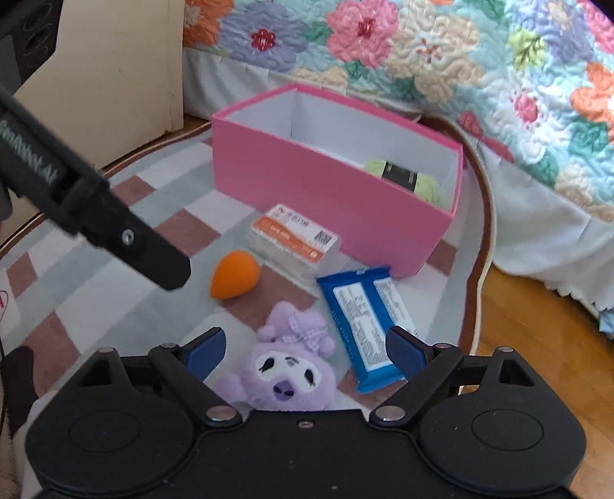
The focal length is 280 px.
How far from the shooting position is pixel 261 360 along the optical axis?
0.20 m

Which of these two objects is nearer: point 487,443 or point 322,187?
point 487,443

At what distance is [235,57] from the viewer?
0.42 m

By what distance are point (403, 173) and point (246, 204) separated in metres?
0.20

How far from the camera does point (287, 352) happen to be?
20.9 centimetres

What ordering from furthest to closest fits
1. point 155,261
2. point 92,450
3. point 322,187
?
point 322,187 > point 155,261 > point 92,450

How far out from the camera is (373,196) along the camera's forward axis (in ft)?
0.85

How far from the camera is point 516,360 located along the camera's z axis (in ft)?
0.24

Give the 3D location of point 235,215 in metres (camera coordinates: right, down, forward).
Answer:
(-0.087, -0.062, 0.343)

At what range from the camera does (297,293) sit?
0.29 meters

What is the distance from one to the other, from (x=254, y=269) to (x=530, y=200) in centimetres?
38.3

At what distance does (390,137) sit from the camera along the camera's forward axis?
15.65 inches

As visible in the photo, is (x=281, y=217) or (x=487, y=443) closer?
(x=487, y=443)

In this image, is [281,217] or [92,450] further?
[281,217]

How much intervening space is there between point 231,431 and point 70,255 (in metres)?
0.35

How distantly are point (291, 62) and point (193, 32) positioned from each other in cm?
20.8

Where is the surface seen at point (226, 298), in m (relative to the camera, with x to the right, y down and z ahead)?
(-0.077, 0.032, 0.270)

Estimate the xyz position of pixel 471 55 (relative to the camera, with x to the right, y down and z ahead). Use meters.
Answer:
(0.218, -0.276, 0.249)

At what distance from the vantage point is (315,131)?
455mm

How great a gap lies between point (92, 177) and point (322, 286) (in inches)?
9.41

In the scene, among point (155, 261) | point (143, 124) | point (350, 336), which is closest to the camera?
point (155, 261)

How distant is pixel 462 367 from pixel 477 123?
386 millimetres

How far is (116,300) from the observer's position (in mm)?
243
